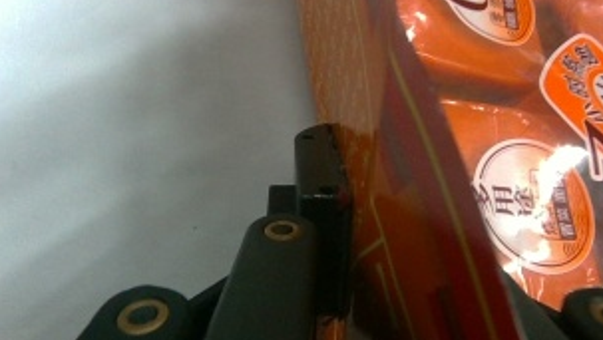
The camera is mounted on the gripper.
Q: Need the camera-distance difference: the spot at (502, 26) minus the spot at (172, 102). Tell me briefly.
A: by 0.023 m
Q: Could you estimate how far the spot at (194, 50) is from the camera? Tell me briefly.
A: It's about 0.123 m away.
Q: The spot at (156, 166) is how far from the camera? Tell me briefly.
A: About 0.109 m from the camera.
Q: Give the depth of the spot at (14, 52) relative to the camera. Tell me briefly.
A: The camera is 0.107 m from the spot at (14, 52).
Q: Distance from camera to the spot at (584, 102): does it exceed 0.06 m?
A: Yes
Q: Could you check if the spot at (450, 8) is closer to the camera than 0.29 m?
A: Yes
